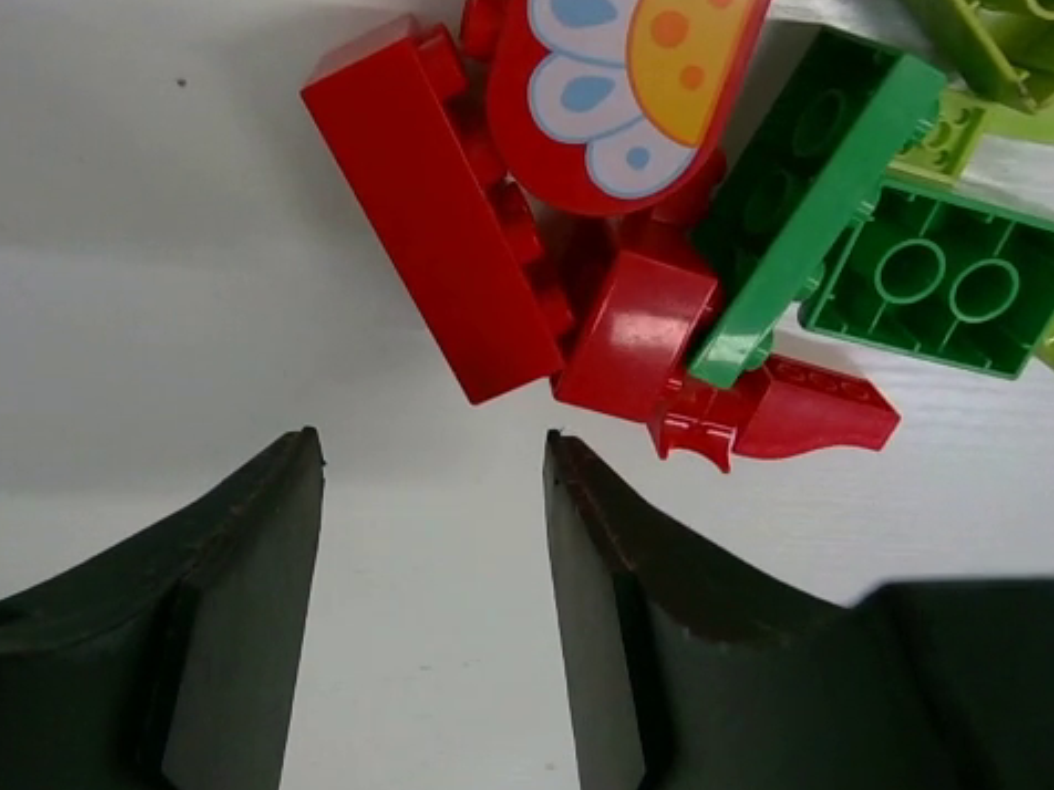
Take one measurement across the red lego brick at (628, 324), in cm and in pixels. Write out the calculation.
Physical span ≈ 3.6 cm
Edges: (604, 411), (658, 224)
Apparent span = √((658 - 604)² + (411 - 224)²) = 195 px
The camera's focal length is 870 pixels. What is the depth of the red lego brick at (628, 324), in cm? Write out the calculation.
Distance = focal length × physical span / apparent span = 870 × 3.6 / 195 = 16.1 cm
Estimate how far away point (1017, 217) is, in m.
0.154
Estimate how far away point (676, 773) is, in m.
0.062
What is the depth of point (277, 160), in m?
0.168
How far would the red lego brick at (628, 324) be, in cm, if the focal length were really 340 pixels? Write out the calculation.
Distance = focal length × physical span / apparent span = 340 × 3.6 / 195 = 6.3 cm
